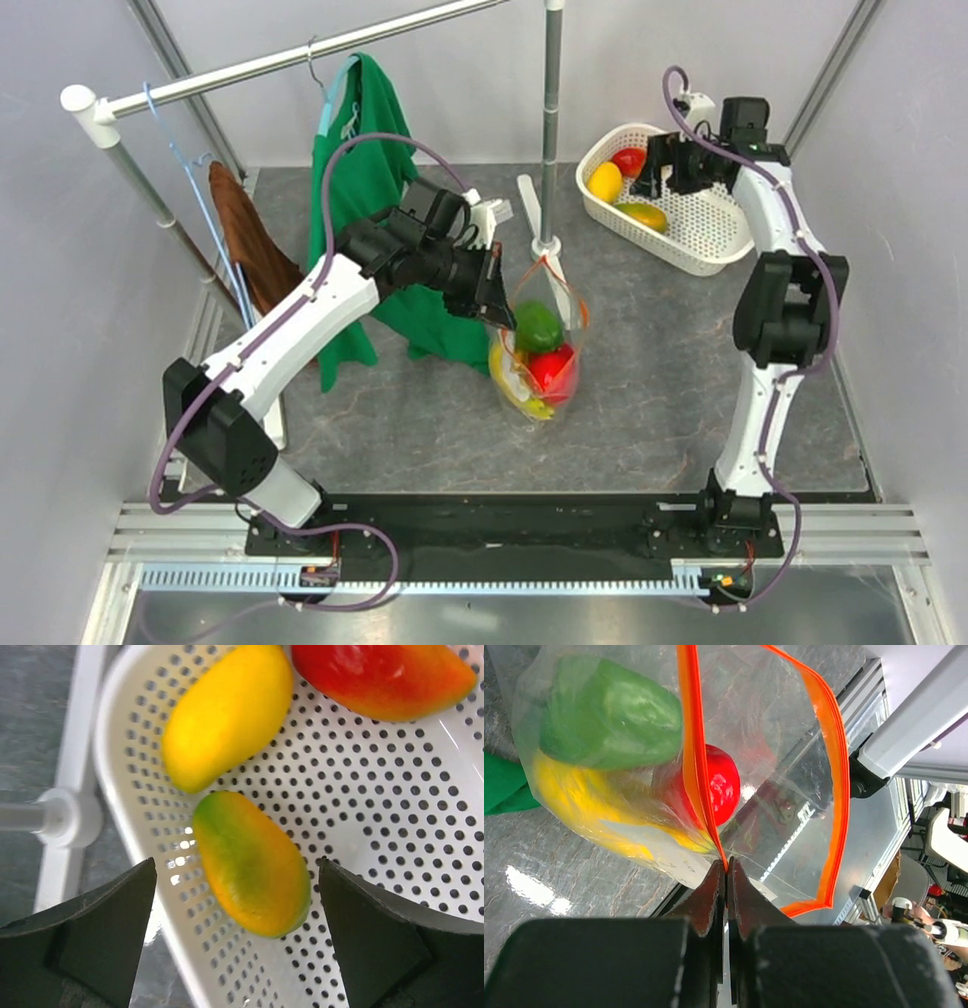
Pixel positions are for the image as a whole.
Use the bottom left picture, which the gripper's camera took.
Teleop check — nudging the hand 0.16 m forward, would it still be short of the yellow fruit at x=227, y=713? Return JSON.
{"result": false}
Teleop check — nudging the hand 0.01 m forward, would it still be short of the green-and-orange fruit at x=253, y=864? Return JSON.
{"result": true}
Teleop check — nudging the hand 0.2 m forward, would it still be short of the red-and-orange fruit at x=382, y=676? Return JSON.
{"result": false}
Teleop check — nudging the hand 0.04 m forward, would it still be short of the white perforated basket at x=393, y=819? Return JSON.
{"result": true}
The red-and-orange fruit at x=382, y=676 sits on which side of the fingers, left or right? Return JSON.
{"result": "right"}
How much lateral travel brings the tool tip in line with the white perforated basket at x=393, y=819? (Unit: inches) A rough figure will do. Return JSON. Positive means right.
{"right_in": 5}
